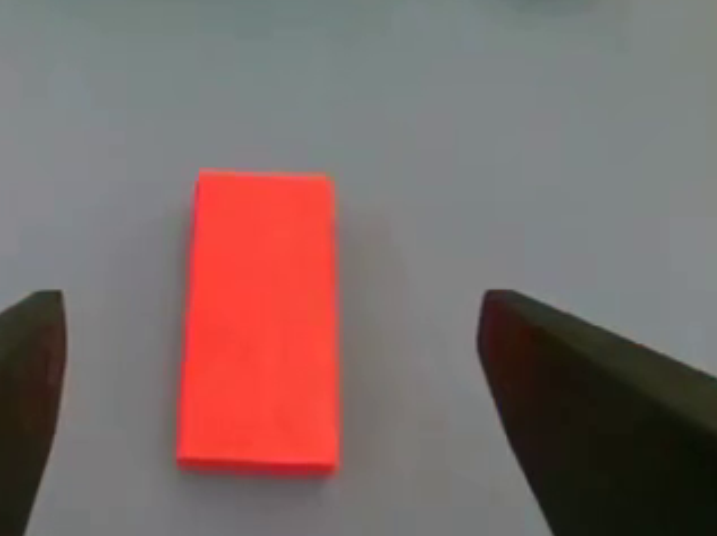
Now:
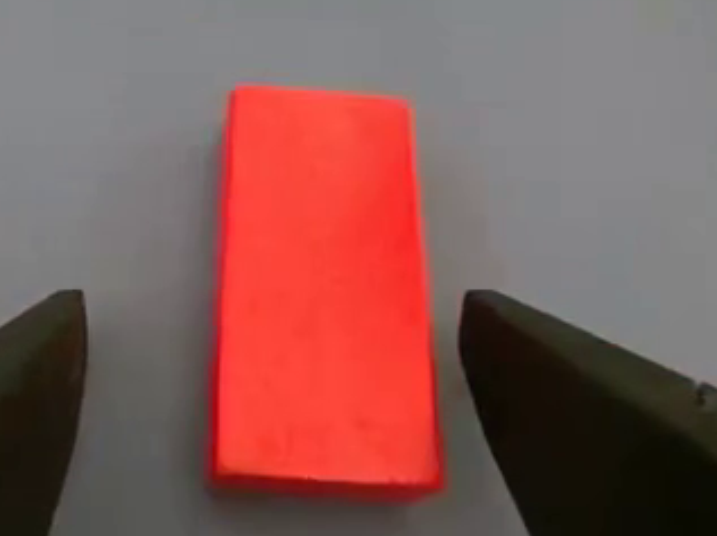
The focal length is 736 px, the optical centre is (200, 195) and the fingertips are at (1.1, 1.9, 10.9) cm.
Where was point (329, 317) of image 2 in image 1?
[265, 342]
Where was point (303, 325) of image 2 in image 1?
[247, 348]
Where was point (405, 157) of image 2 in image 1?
[328, 220]
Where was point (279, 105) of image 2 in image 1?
[231, 185]
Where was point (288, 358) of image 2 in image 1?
[235, 373]
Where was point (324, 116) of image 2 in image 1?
[265, 192]
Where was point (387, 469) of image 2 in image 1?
[305, 452]
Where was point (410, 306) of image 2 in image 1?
[325, 332]
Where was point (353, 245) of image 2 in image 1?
[286, 288]
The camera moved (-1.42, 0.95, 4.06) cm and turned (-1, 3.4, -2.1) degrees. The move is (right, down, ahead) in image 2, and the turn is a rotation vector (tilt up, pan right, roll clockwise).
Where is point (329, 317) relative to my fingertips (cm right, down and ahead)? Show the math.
Match in image 1: (265, 342)
Lens distortion: small
With the camera's turn undone = (265, 342) rotated by (1, -3.4, 2.1) degrees = (216, 330)
Disparity in x = 216 − 329 = -113 px
Pixels from centre = 216 − 200 = 16 px
Depth = (focal length × move right − pixels from centre × move ahead) ÷ disparity = (736 × (-1.42) − 16 × 4.06) ÷ (-113) = (-1045.12 − 64.96) ÷ (-113) = -1110.08 ÷ (-113) = 9.8 cm
Right of the camera = (x − centre x) × depth ÷ focal length = (329 − 200) × 9.8 ÷ 736 = 1.7 cm
Down from the camera = (y − centre y) × depth ÷ focal length = (317 − 195) × 9.8 ÷ 736 = 1.6 cm
Offset = (right, down, depth) − fingertips = (1.7, 1.6, 9.8) − (1.1, 1.9, 10.9) = (0.6, -0.3, -1.1) cm
Would the fingertips close on that exact spot? yes
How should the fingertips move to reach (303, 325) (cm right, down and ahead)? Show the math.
Match in image 1: (247, 348)
Lens distortion: small
With the camera's turn undone = (247, 348) rotated by (1, -3.4, 2.1) degrees = (198, 335)
Disparity in x = 198 − 303 = -105 px
Pixels from centre = 198 − 200 = -2 px
Depth = (focal length × move right − pixels from centre × move ahead) ÷ disparity = (736 × (-1.42) − (-2) × 4.06) ÷ (-105) = (-1045.12 − (-8.12)) ÷ (-105) = -1037 ÷ (-105) = 9.9 cm
Right of the camera = (x − centre x) × depth ÷ focal length = (303 − 200) × 9.9 ÷ 736 = 1.4 cm
Down from the camera = (y − centre y) × depth ÷ focal length = (325 − 195) × 9.9 ÷ 736 = 1.7 cm
Offset = (right, down, depth) − fingertips = (1.4, 1.7, 9.9) − (1.1, 1.9, 10.9) = (0.3, -0.2, -1.0) cm
Would the fingertips close on that exact spot? yes
